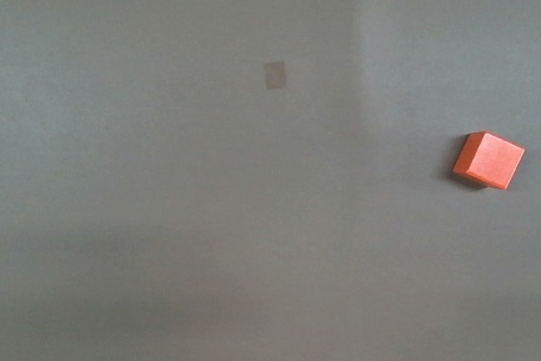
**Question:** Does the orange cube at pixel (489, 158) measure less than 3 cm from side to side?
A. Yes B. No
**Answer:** B.

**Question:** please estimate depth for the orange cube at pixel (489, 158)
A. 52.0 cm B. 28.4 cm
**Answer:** A.

